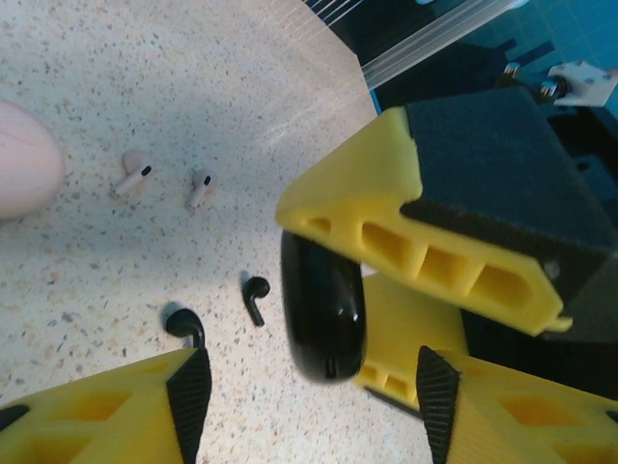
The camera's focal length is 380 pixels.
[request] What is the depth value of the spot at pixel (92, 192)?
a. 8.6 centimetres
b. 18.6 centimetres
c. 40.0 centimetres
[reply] b
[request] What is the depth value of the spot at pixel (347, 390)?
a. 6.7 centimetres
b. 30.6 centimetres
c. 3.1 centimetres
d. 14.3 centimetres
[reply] b
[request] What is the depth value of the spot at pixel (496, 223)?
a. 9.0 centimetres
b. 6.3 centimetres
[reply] b
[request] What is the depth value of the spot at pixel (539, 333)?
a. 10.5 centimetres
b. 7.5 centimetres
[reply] b
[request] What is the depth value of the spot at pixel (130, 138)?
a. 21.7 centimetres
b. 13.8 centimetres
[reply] a
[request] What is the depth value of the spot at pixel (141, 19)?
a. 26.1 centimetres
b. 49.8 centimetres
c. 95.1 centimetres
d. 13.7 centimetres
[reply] a
